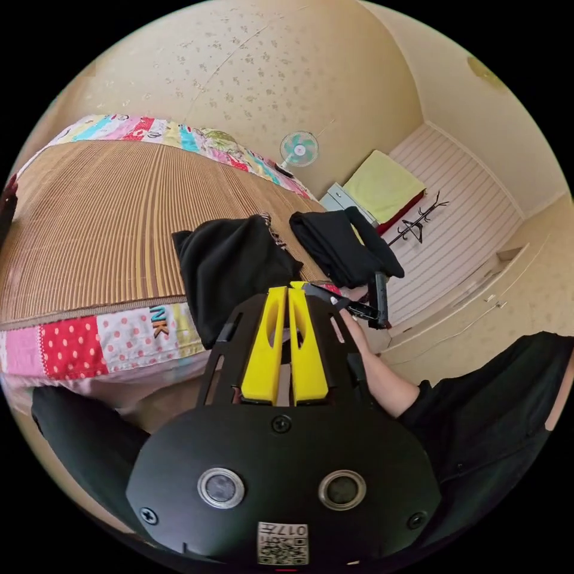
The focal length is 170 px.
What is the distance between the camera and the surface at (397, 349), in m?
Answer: Close to 1.635 m.
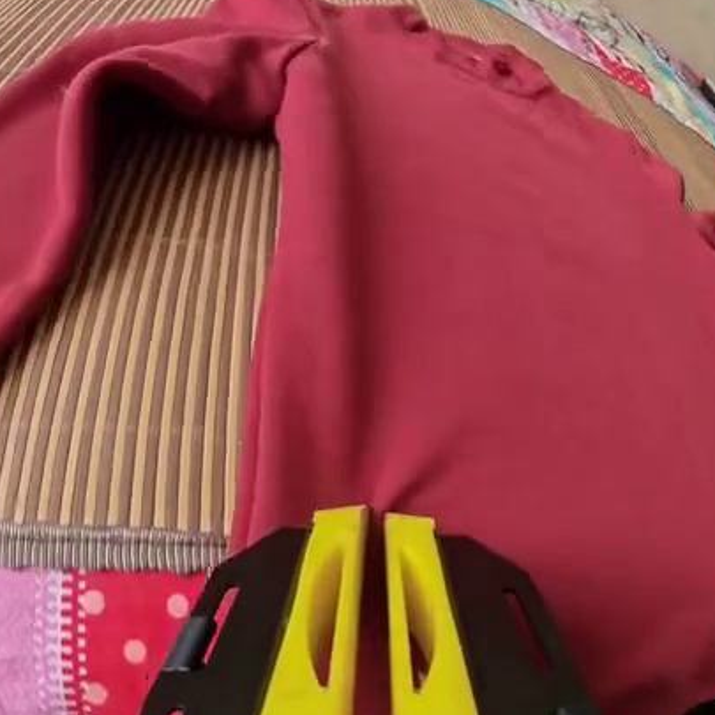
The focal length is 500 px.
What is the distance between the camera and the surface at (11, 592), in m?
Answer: Close to 0.139 m.
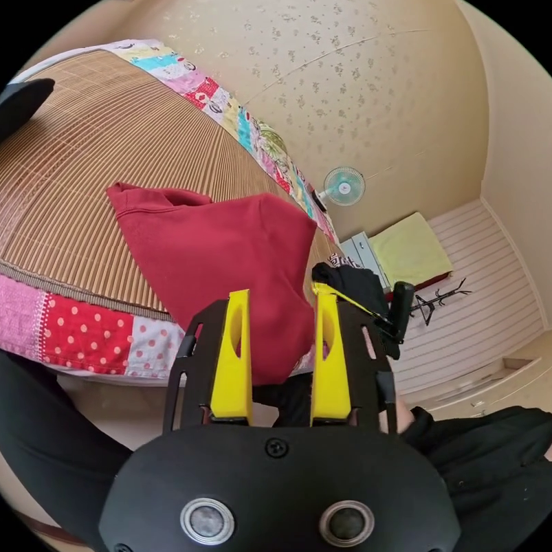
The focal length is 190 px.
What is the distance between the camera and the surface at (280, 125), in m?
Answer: Close to 1.374 m.
